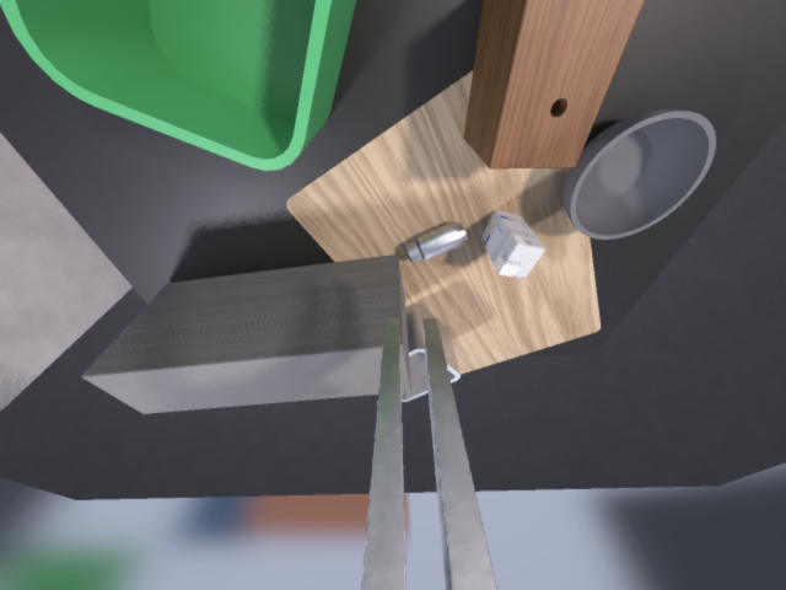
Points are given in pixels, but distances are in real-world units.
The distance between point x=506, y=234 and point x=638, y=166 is 4 in.
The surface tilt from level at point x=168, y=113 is 90 degrees.
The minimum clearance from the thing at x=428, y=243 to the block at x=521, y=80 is 2 in.
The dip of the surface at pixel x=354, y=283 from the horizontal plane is 90 degrees.
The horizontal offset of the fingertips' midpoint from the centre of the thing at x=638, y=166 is 6 in.
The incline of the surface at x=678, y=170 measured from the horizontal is 73 degrees.
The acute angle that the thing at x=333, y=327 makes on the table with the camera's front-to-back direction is 83 degrees.
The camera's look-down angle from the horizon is 48 degrees.
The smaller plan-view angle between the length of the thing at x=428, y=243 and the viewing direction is 64 degrees.
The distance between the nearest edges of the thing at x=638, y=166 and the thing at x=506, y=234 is 1 in.
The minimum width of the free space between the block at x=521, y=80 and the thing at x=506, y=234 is 2 in.
